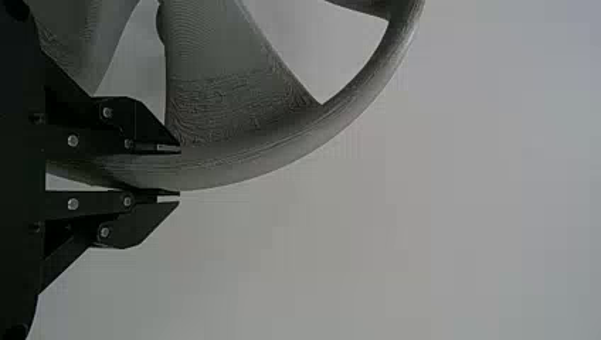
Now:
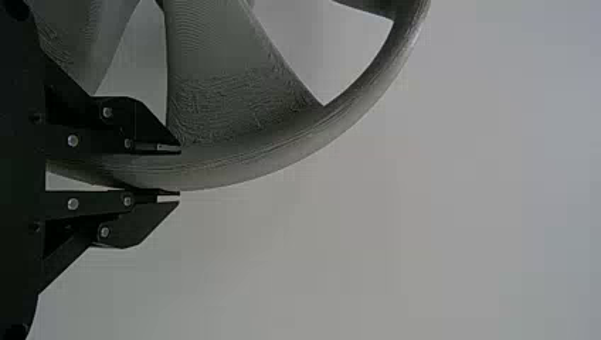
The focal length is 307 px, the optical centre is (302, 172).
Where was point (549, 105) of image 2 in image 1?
[511, 118]
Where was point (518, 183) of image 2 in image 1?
[484, 189]
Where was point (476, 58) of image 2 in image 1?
[445, 78]
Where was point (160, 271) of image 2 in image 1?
[168, 275]
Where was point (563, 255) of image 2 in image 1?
[527, 253]
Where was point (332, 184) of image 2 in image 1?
[317, 195]
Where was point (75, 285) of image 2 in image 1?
[94, 289]
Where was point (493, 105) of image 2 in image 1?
[461, 120]
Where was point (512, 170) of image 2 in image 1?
[479, 178]
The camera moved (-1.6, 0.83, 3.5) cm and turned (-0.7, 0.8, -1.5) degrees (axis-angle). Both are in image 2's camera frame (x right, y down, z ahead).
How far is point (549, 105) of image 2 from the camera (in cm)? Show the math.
In image 1: (511, 118)
Lens distortion: small
Corrected for the turn = (511, 118) rotated by (0.7, -0.8, 1.5) degrees = (507, 120)
Shift in x = 507 - 549 = -42 px
Pixels from centre = 507 - 302 = 205 px
Depth = (focal length · move right - pixels from centre · move ahead) / shift = (307 · (-1.6) - 205 · 3.5) / (-42) = (-491.2 - 717.5) / (-42) = -1208.7 / (-42) = 28.8 cm
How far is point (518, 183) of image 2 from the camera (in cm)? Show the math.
In image 1: (484, 189)
Lens distortion: small
Corrected for the turn = (484, 189) rotated by (0.7, -0.8, 1.5) degrees = (478, 190)
Shift in x = 478 - 518 = -40 px
Pixels from centre = 478 - 302 = 176 px
Depth = (focal length · move right - pixels from centre · move ahead) / shift = (307 · (-1.6) - 176 · 3.5) / (-40) = (-491.2 - 616) / (-40) = -1107.2 / (-40) = 27.7 cm
